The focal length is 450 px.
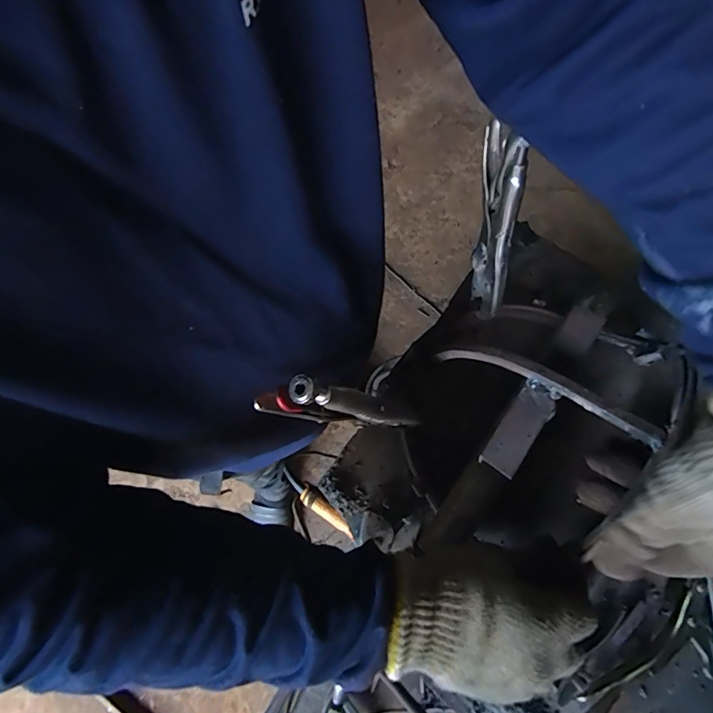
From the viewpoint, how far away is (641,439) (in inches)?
11.90

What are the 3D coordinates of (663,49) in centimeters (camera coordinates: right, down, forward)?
(12.3, -12.3, 18.2)

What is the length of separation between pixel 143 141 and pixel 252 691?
1245 mm

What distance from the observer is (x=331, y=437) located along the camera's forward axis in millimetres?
1225

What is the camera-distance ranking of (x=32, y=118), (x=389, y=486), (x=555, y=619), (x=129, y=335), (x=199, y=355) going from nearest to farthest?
(x=32, y=118) < (x=129, y=335) < (x=199, y=355) < (x=555, y=619) < (x=389, y=486)

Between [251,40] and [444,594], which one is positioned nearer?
[251,40]

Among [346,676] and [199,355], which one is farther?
[346,676]

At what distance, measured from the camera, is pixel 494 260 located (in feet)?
1.182

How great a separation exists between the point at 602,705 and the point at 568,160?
39.2 cm

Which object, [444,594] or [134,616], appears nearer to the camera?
[134,616]

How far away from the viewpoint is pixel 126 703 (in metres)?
1.018

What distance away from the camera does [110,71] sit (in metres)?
0.147

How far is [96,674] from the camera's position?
21.5cm

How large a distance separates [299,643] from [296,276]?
0.211 metres

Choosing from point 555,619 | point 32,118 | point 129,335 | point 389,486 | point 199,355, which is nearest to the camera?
point 32,118

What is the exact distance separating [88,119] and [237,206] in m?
0.068

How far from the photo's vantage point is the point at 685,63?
0.180 meters

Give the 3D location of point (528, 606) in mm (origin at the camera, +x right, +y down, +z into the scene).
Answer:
(104, 151, 270)

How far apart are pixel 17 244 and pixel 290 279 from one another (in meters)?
0.130

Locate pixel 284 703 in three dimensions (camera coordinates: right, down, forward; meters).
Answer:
(-0.098, 0.472, 0.605)

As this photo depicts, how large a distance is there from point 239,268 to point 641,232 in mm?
212

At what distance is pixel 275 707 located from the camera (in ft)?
1.991

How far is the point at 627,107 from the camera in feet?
0.675
